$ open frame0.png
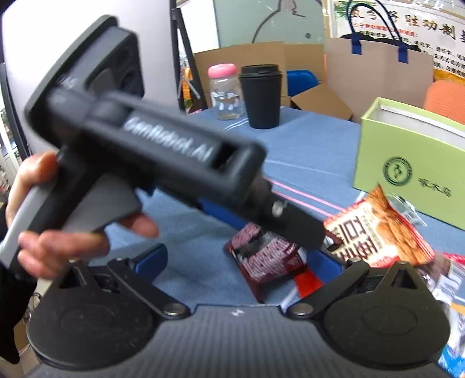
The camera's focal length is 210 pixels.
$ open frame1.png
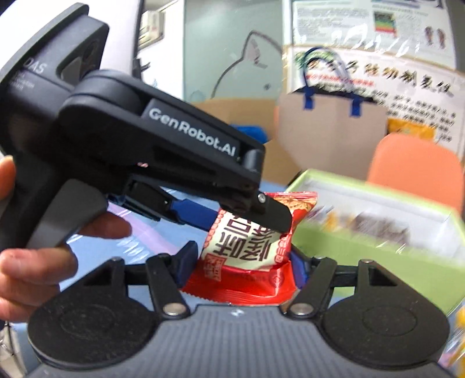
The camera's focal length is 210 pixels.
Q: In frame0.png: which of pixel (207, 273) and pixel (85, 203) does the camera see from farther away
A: Pixel (207, 273).
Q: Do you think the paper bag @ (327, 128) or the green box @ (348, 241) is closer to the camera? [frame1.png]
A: The green box is nearer the lens.
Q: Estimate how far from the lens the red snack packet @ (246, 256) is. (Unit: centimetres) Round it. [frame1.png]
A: The depth is 13 cm.
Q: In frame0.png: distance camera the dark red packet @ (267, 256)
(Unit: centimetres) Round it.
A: The camera is 15 cm from the dark red packet @ (267, 256).
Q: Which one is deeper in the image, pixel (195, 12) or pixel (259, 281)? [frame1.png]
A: Pixel (195, 12), it's more distant.
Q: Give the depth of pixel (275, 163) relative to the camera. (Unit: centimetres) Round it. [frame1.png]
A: 73 cm, roughly.
